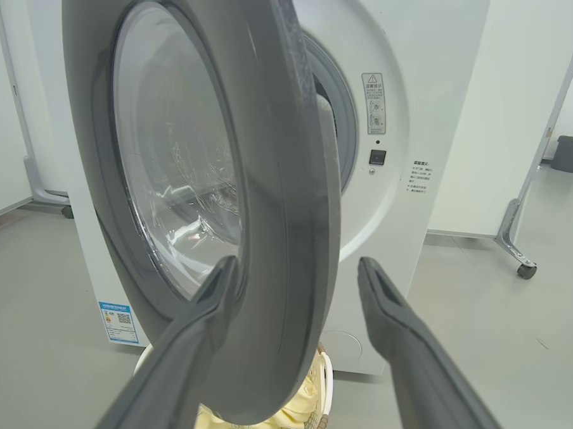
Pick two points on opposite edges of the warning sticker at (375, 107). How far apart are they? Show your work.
Real span: about 7.9 cm
Edges: (371, 73), (378, 133)
Span in the image = sqrt((378 - 371)^2 + (133 - 73)^2) = 60 px
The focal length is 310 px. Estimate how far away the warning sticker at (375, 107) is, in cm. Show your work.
Distance = focal length * real span / span in the image = 310 * 7.9 / 60 = 40.8 cm
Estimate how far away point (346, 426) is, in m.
0.56
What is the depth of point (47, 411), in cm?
53.9
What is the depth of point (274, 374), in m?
0.18
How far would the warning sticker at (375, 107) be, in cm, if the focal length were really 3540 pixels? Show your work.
Distance = focal length * real span / span in the image = 3540 * 7.9 / 60 = 466.1 cm
